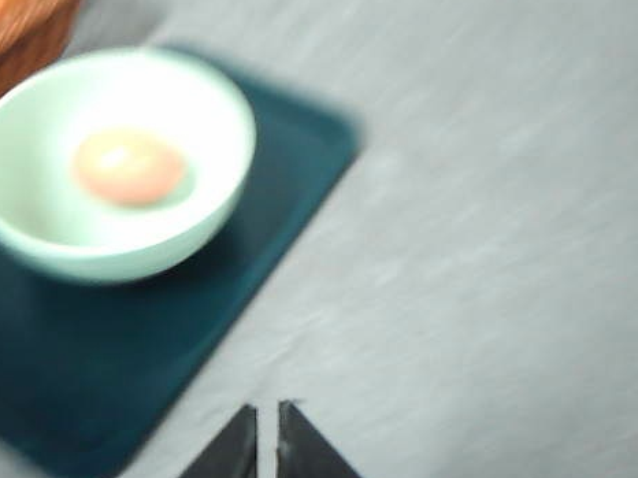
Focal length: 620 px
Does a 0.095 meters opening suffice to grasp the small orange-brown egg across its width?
yes
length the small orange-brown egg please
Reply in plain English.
The true length of the small orange-brown egg, not its pixel size, is 0.060 meters.
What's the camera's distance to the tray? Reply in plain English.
Relative to the camera, the tray sits at a depth of 0.295 meters.
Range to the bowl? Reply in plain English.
The bowl has a depth from the camera of 0.275 meters.
